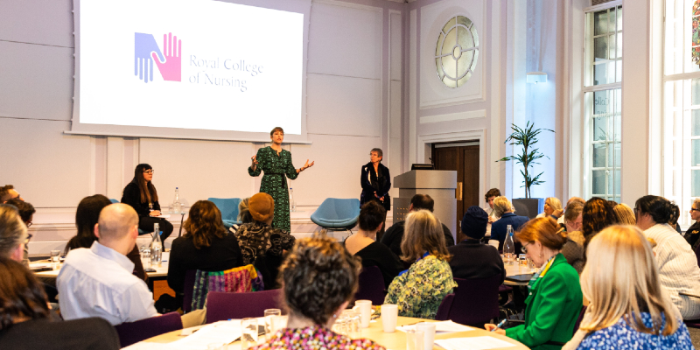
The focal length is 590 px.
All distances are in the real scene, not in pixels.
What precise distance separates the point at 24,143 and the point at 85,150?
2.47 feet

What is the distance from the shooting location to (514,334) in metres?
2.57

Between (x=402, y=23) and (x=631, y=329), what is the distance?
971 centimetres

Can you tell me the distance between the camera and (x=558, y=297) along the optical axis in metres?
2.43

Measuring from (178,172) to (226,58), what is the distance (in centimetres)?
189

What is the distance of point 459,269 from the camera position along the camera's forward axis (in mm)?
3383

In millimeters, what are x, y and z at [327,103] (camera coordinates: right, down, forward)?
(-381, -1219, 10133)

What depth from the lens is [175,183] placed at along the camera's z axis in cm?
894

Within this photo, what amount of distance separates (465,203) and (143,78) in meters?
5.59

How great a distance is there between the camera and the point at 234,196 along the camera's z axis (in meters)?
9.38

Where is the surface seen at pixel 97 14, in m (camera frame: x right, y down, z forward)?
(-3.49, -2.22, 8.20)

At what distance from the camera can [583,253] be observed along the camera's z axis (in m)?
3.17

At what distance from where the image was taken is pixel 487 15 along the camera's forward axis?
370 inches

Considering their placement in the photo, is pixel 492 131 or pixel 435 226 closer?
pixel 435 226

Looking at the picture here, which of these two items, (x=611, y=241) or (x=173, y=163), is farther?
(x=173, y=163)

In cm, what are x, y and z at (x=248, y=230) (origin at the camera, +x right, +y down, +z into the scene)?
(-64, 35, 374)

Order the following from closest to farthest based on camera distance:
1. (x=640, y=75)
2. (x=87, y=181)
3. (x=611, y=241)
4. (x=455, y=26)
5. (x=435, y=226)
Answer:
(x=611, y=241) → (x=435, y=226) → (x=640, y=75) → (x=87, y=181) → (x=455, y=26)

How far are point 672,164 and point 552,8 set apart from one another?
315 centimetres

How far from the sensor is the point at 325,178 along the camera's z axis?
1013 centimetres

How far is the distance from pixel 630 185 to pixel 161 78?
650 centimetres

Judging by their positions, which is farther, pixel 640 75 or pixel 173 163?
pixel 173 163

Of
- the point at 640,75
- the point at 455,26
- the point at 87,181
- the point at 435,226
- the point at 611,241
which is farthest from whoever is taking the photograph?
the point at 455,26

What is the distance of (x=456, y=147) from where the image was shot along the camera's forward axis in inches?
403
